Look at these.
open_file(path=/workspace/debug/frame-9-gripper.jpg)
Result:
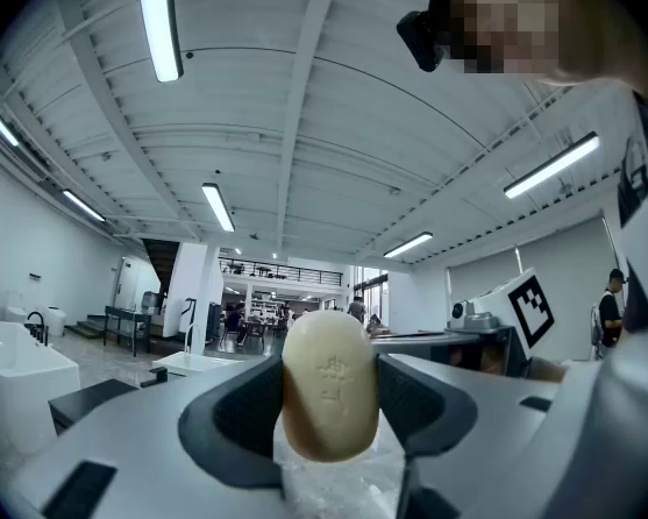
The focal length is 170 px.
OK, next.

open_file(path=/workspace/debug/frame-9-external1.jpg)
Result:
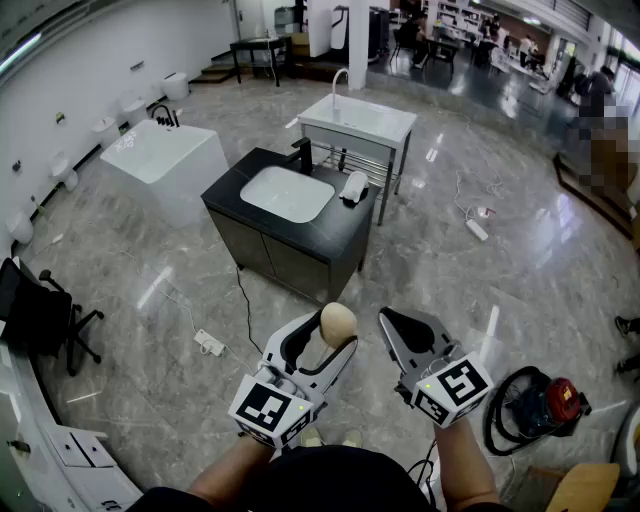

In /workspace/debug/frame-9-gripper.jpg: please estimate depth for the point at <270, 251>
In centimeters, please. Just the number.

396

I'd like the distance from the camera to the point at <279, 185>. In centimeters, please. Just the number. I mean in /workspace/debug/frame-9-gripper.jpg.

197

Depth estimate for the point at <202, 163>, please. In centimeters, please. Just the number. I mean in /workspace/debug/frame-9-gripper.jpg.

177

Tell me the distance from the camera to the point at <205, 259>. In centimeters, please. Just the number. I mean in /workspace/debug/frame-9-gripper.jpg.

349

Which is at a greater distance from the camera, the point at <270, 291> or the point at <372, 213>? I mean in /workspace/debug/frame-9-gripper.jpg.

point at <270, 291>

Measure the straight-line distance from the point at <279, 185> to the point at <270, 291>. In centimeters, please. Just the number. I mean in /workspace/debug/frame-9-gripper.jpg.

458

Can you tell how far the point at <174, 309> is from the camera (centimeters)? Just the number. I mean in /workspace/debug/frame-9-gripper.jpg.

326

